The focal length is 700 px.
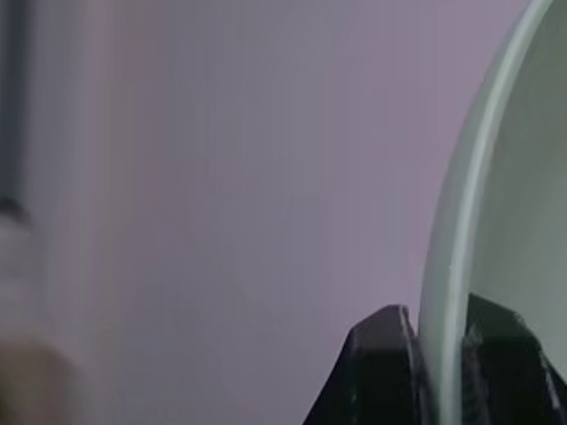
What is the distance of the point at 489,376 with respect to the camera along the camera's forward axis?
6.7cm

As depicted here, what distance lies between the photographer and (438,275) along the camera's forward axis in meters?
0.076

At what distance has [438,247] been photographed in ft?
0.257

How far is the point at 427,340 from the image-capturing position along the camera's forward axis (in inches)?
2.97

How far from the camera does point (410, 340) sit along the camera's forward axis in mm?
74

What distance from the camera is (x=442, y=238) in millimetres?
78

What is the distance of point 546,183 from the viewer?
4.38 inches

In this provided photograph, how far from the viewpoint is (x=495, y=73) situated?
83 millimetres
